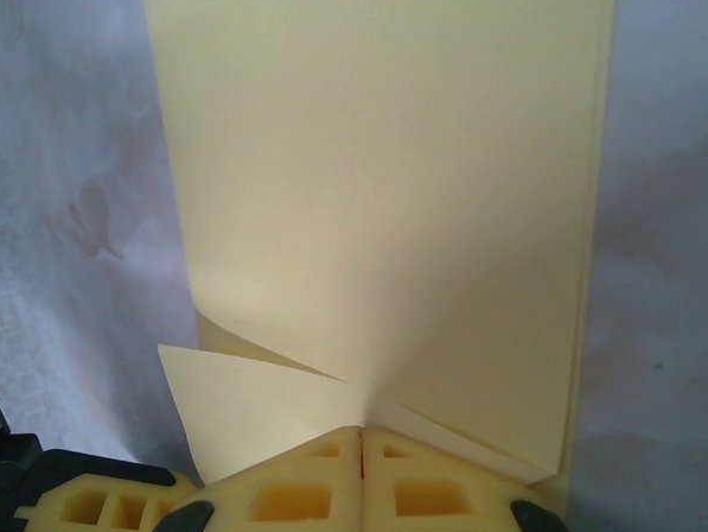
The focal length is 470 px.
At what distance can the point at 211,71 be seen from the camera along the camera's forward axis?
0.336 ft

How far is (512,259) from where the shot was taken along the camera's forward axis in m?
0.07

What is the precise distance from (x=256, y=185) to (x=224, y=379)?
2.25 inches

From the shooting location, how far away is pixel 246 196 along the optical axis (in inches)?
4.09

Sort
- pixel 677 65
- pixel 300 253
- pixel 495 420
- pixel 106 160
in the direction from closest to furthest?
pixel 677 65
pixel 495 420
pixel 300 253
pixel 106 160

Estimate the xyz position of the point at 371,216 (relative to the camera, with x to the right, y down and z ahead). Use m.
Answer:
(0.003, -0.008, 0.081)

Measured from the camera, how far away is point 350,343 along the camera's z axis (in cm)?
9.1

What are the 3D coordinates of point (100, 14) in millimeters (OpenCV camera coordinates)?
(-71, -70, 131)

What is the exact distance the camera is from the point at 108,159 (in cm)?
14.8

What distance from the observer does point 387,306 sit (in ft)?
0.27

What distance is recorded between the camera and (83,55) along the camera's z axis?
5.68 inches

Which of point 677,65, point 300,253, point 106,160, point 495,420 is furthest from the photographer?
point 106,160

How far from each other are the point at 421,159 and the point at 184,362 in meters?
0.11

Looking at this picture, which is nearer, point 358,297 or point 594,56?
point 594,56

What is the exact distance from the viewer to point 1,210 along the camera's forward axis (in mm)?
257

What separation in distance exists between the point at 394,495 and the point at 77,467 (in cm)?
11.5

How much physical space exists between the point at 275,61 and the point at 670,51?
64 millimetres

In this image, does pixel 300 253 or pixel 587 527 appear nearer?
pixel 587 527

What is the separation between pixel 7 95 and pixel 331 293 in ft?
0.66

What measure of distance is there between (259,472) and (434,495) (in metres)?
0.03

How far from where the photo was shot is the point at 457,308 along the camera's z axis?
0.07m

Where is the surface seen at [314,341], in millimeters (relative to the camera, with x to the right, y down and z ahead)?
(-8, 16, 98)
